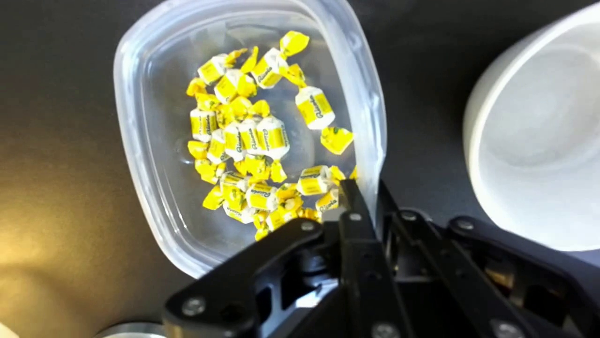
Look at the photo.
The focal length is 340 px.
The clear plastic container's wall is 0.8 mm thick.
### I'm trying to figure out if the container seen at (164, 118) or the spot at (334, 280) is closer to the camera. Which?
the spot at (334, 280)

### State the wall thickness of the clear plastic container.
The clear plastic container's wall is 0.8 mm thick.

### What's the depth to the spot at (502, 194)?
10.0 inches

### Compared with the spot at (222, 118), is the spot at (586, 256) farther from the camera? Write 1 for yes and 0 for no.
1

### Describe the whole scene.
A clear plastic container holding a pile of yellow and white wrapped candies sits on a dark surface, with a white round vessel to its right. A black mechanical gripper reaches in from the bottom of the view, overlapping the container's edge. A warm glow lights the surface on the left.

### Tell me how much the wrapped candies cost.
The photo doesn't show what the candies cost, so I can't tell.

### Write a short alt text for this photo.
Yellow and white wrapped candies in a clear plastic container, beside a white bowl on a dark surface.

